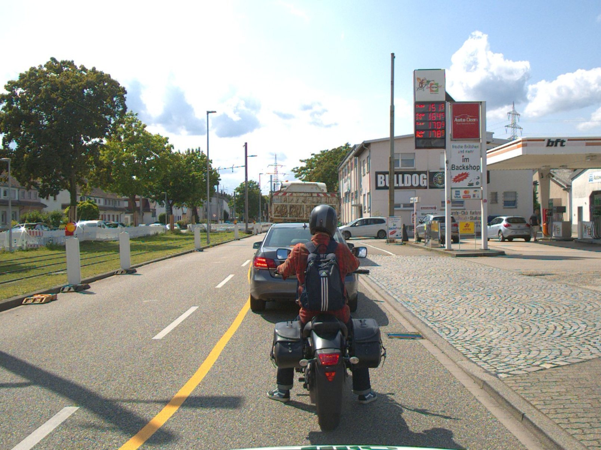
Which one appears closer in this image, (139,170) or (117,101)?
(117,101)

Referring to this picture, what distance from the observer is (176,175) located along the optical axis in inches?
2834

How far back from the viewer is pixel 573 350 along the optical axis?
682 cm

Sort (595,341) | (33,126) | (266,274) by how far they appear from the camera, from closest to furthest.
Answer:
(595,341) < (266,274) < (33,126)

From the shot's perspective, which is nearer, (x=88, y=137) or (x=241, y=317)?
(x=241, y=317)

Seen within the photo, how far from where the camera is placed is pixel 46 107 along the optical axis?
38709mm

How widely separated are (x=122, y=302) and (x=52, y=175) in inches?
1426

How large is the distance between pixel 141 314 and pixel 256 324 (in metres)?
2.31

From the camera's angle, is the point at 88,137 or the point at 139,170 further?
the point at 139,170

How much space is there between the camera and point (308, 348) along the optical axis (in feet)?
14.4

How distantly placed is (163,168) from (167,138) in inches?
128

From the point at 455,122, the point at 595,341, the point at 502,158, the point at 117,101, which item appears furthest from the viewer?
the point at 117,101

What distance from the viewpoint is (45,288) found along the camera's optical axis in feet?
46.0

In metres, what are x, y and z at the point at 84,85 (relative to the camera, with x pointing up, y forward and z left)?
(8.50, 39.14, 13.80)

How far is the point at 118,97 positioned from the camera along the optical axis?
136 ft

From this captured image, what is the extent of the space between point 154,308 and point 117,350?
3.56 m

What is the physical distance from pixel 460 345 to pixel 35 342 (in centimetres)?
550

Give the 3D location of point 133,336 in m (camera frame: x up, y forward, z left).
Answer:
(-1.42, 8.19, 2.23)

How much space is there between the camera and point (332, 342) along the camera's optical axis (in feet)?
14.9

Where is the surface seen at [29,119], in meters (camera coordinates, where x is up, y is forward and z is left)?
(6.56, 40.06, 17.68)

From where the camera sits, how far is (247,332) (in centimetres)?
855

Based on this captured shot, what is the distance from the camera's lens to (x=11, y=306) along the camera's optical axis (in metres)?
11.7

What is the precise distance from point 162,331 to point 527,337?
4.87 meters
